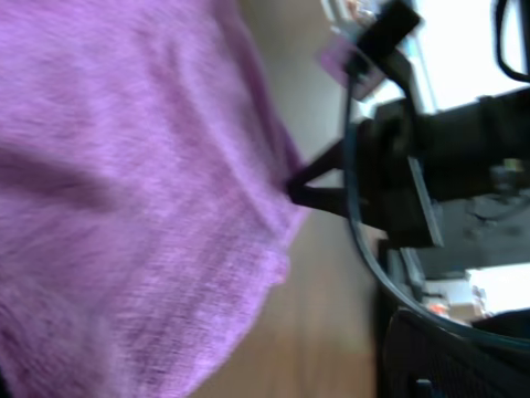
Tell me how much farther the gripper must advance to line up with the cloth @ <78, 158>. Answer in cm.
4.6 cm
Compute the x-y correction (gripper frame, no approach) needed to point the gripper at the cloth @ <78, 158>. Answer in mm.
left by 47 mm; up by 31 mm
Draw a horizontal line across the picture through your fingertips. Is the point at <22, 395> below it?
yes
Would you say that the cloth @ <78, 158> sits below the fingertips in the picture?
no
